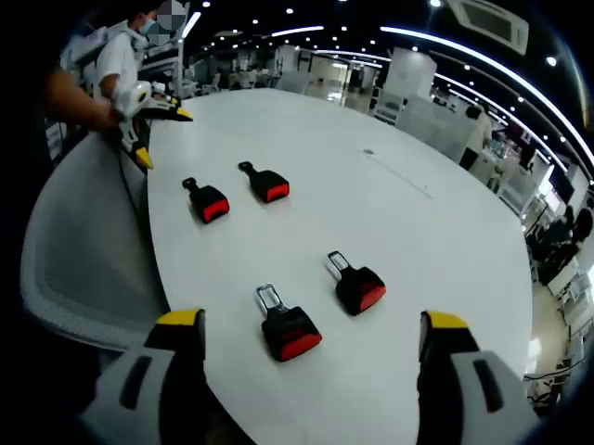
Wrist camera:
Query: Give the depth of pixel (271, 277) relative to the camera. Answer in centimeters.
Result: 23.3 centimetres or so.
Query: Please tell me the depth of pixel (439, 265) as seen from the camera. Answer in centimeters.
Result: Approximately 28.3 centimetres.
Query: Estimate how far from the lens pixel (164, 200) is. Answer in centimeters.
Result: Estimated at 29.3 centimetres.
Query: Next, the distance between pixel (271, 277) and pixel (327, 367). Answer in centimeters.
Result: Best guess: 12.6 centimetres.
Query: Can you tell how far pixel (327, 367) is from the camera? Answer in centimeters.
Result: Its depth is about 16.8 centimetres.
